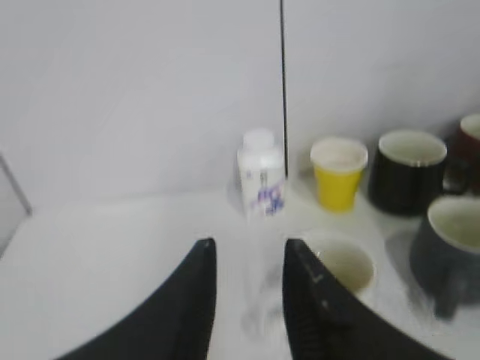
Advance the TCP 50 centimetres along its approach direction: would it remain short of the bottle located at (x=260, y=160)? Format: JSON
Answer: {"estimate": false}
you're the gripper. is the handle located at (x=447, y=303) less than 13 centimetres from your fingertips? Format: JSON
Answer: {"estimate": false}
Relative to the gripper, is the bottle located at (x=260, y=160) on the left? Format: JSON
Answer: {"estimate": false}
